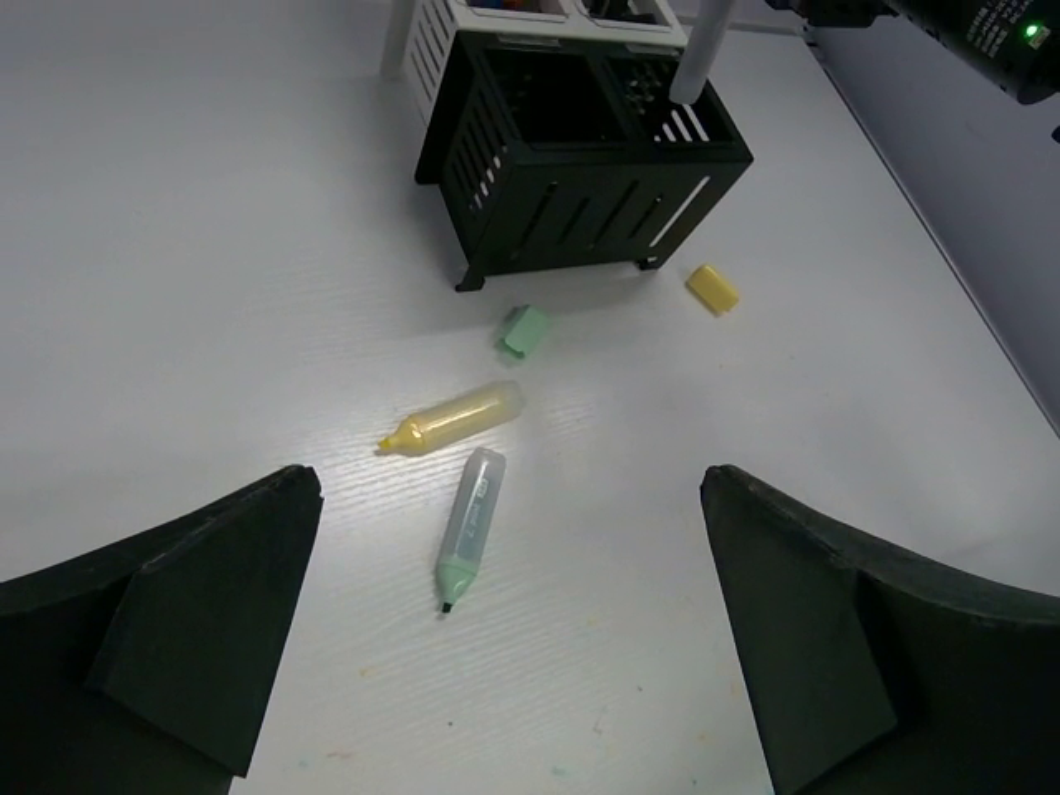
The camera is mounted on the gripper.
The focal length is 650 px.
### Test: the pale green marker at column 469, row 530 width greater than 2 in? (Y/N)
N

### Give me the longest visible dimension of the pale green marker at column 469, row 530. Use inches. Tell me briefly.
4.0 in end to end.

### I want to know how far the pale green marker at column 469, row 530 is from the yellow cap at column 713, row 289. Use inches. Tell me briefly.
It comes to 11.8 in.

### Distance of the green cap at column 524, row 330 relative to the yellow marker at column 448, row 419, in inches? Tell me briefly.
Best guess: 3.5 in.

